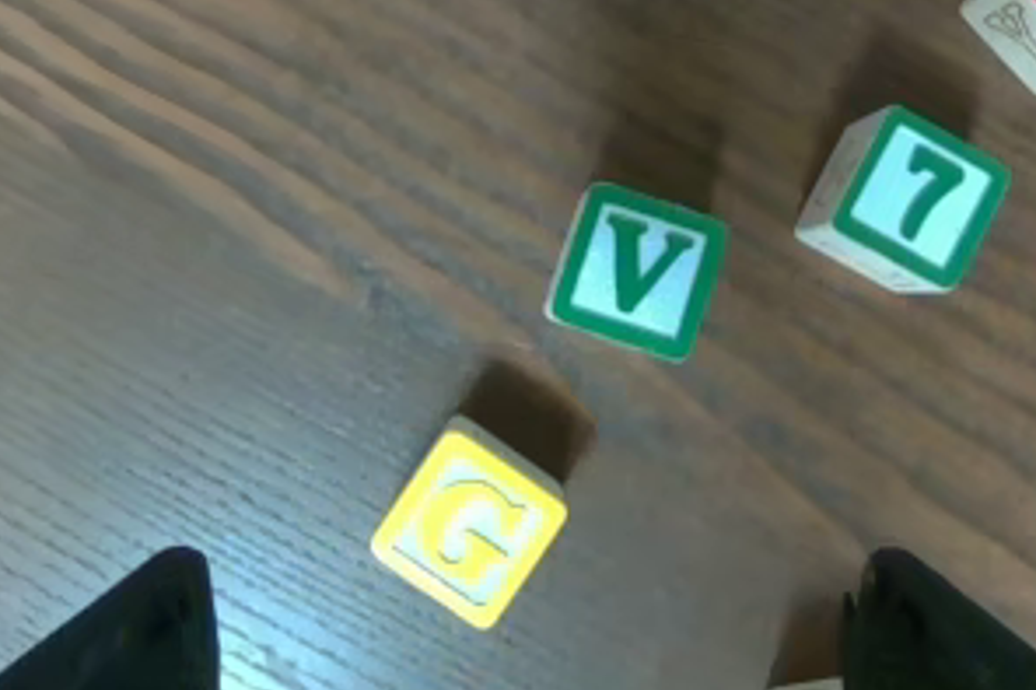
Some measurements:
Moving leftward in the image from the green-edged cube at pixel (642,250), is the gripper heading toward or away from the yellow cube at pixel (481,513)?
A: toward B: away from
Answer: A
Which direction, right or left from the camera's perspective, does the green-edged cube at pixel (642,250) travel if someone pushes it directly away from the yellow cube at pixel (481,513)?
A: left B: right
Answer: B
